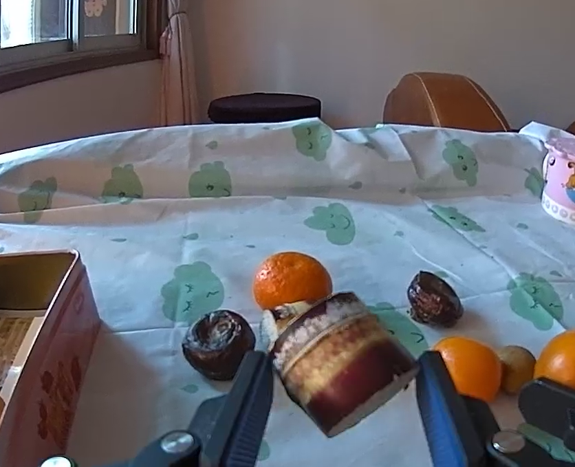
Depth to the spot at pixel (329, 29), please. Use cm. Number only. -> 230
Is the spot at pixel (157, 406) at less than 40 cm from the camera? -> Yes.
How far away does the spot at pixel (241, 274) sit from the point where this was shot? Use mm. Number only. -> 295
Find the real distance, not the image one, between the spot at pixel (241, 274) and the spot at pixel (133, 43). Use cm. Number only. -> 217
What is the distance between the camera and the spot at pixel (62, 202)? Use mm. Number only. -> 380
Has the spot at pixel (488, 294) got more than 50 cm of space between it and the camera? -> No.
